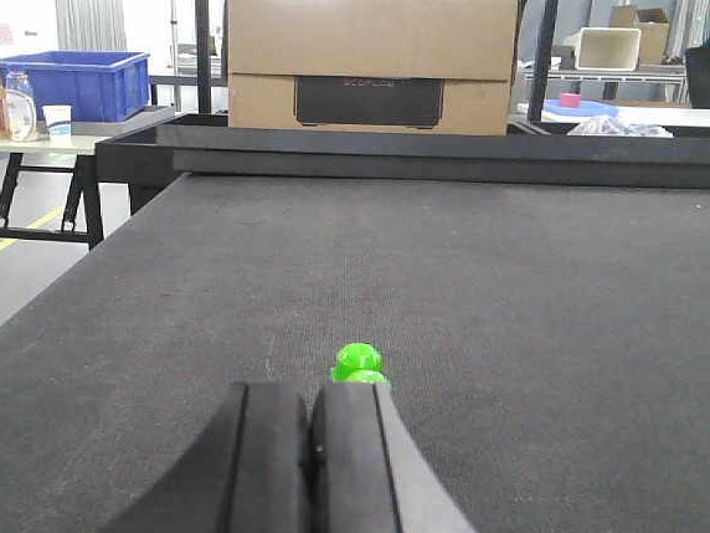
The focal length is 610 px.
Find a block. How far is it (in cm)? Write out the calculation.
Position in the image: (358, 360)
Edges: (335, 363), (382, 363)
Size in the image = 382 - 335 = 47 px
True size: about 2.8 cm
Depth = focal length * true size / size in the image = 610 * 2.8 / 47 = 36.3 cm
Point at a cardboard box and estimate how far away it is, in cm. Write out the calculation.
Position in the image: (368, 59)
Edges: (228, 61), (516, 65)
Size in the image = sqrt((516 - 228)^2 + (65 - 61)^2) = 288 px
True size: about 46.5 cm
Depth = focal length * true size / size in the image = 610 * 46.5 / 288 = 98.5 cm
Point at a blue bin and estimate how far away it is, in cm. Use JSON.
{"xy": [77, 83], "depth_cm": 159.1}
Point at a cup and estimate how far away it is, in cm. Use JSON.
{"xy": [58, 122], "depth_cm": 152.0}
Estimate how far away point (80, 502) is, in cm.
32.0
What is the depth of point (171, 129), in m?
1.030
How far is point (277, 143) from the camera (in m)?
1.028
